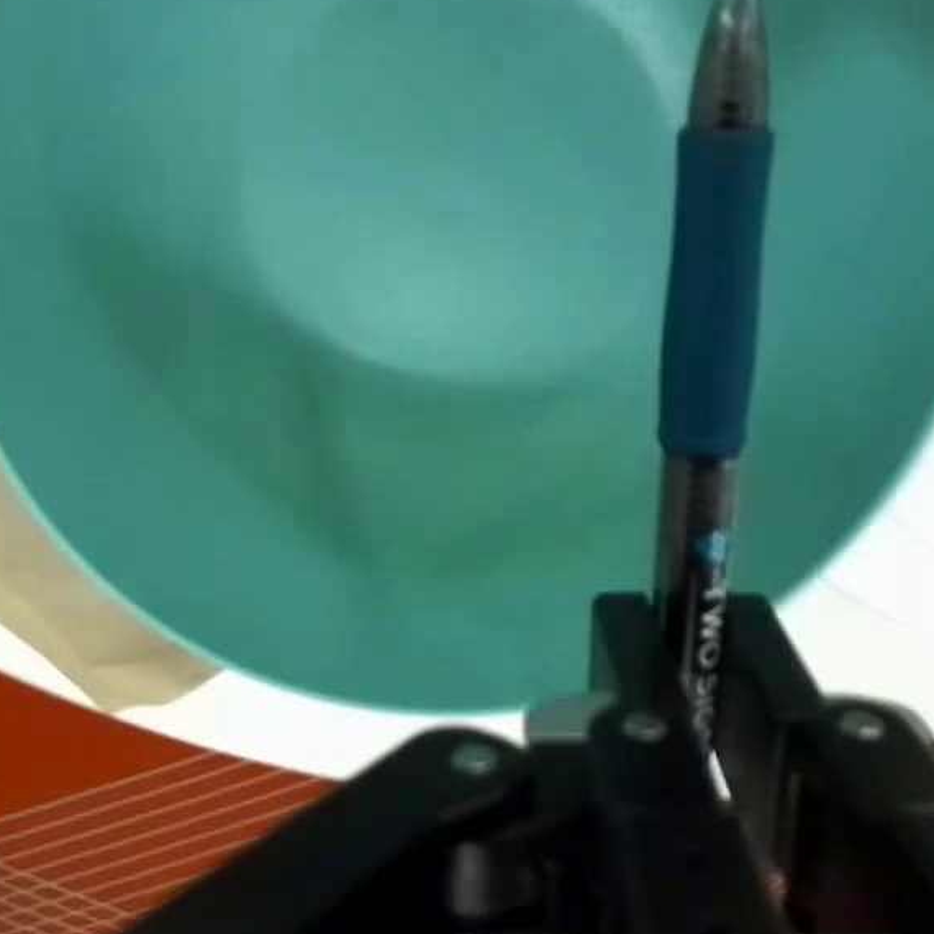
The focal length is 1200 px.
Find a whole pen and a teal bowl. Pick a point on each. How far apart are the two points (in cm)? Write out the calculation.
Whole pen: at (723, 143), depth ≈ 13.4 cm
Teal bowl: at (308, 156), depth ≈ 23.6 cm
Difference in the image plane ≈ 6.7 cm
Depth difference = 23.6 - 13.4 = 10.2 cm
Total distance = √(difference in the image plane² + depth difference²) = √(6.7² + 10.2²) = 12.2 cm
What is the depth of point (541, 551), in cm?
26.1
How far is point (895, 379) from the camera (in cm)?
22.1
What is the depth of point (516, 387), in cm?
26.6
